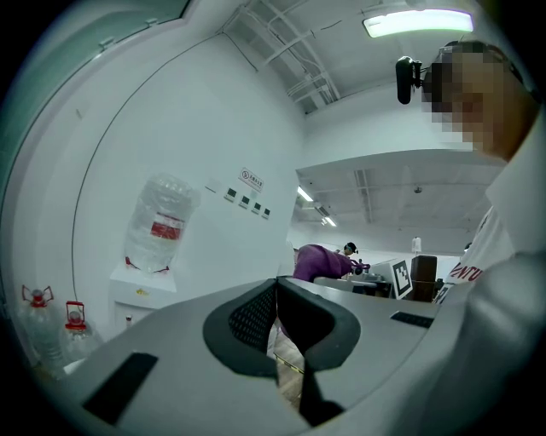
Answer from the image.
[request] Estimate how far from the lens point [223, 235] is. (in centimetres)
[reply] 88.1 cm.
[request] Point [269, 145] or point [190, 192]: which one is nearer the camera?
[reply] Point [190, 192].
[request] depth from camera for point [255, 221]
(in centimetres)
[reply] 109.5 cm.
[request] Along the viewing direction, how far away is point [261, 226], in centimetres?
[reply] 114.5 cm.
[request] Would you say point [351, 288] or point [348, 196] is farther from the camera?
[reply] Point [348, 196].
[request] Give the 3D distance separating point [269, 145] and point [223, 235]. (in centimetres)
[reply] 95.9 cm.
